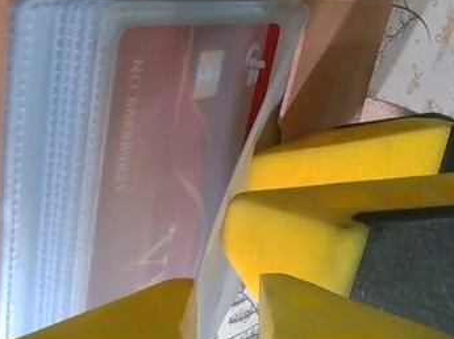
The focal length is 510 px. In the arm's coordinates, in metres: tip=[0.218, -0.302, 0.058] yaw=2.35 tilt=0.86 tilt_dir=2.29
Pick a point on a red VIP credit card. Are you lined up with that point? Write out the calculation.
Red VIP credit card: pixel (190, 90)
Spot straight below the gripper: (117, 226)
Error right in the picture ~ 0.024 m
Error up in the picture ~ 0.024 m
Picture right, in the arm's axes = (cos(yaw), sin(yaw)) = (cos(2.35), sin(2.35)) = (-0.703, 0.711)
Picture up, in the arm's axes = (-sin(yaw), cos(yaw)) = (-0.711, -0.703)
Move = error right * picture right + error up * picture up = 0.024 * (-0.703, 0.711) + 0.024 * (-0.711, -0.703) = (-0.034, 0.000) m
New position = tip + move = (0.218, -0.302) + (-0.034, 0.000) = (0.184, -0.302) m
Length of the move = sqrt((-0.034)**2 + 0.000**2) = 0.034 m
Lined up (within 0.02 m)? 0.034 >= 0.02, so no
